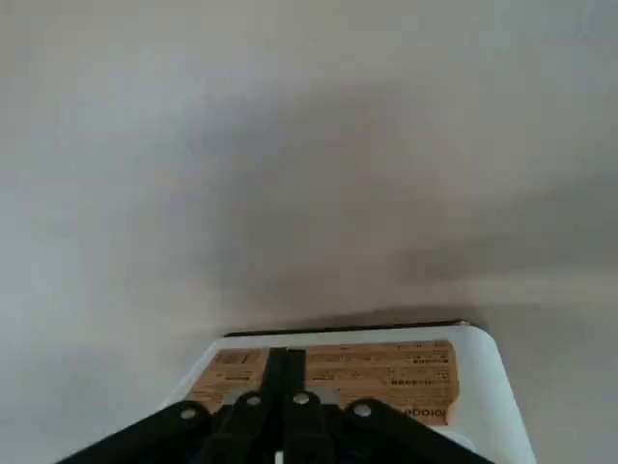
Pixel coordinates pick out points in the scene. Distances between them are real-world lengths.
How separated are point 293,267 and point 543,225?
0.476ft

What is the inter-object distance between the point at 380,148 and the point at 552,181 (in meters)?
0.087

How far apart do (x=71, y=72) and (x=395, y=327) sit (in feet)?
0.838

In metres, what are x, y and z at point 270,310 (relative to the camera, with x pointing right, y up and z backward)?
(-0.028, -0.055, -0.265)

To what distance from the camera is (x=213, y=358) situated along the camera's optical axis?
0.253 m

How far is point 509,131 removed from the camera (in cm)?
18.1

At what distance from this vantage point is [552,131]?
0.579ft

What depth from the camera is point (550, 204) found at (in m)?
0.190

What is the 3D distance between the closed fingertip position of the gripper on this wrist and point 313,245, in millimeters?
92

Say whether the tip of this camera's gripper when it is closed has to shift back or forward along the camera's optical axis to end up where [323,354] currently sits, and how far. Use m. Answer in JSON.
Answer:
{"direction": "forward", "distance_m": 0.075}

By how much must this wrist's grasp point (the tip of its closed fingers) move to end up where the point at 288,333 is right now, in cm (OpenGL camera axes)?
(-0.7, -1.6, -10.9)

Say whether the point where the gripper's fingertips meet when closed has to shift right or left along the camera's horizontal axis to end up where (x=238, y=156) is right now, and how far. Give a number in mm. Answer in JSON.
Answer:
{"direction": "left", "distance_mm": 34}

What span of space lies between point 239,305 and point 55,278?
164 mm

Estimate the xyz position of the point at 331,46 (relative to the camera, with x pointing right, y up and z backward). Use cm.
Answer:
(1.1, 9.2, -18.4)

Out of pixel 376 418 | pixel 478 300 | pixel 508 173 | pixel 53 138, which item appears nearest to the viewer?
pixel 376 418

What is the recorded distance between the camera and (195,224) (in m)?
0.249

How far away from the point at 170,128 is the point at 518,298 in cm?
22.8

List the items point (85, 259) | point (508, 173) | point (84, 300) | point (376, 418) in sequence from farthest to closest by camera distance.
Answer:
point (84, 300), point (85, 259), point (508, 173), point (376, 418)

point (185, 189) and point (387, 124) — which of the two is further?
point (185, 189)

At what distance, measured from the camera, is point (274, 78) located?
197 mm

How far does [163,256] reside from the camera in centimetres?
26.8

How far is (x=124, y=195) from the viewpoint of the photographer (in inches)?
9.97

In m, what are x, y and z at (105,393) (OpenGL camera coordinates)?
(-0.197, -0.154, -0.356)

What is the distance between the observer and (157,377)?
0.327 m

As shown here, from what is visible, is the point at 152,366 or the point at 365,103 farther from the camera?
the point at 152,366

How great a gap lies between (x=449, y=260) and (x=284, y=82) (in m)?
0.136

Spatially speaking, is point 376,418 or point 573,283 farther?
point 573,283
